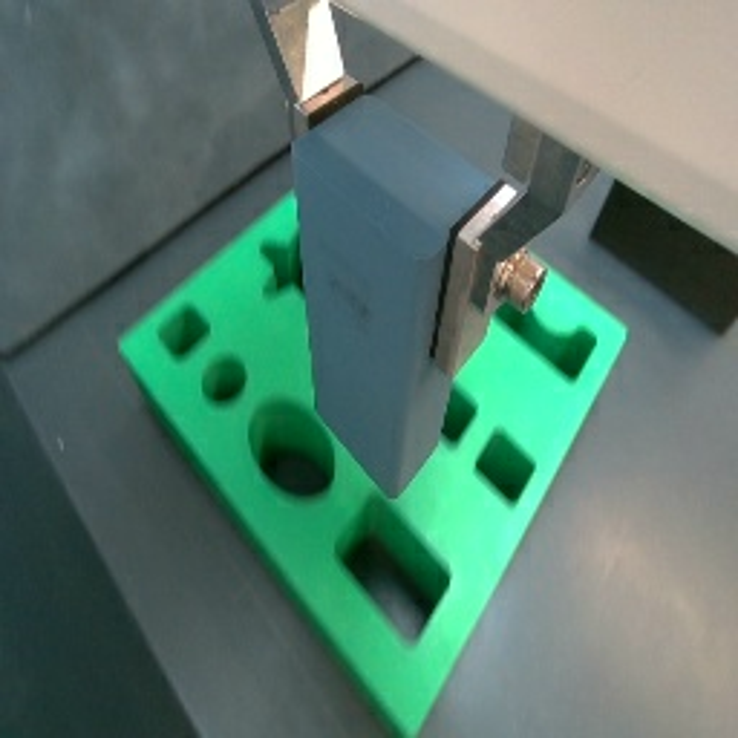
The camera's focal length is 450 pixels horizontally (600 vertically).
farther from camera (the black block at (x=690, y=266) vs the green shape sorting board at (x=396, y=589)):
The black block.
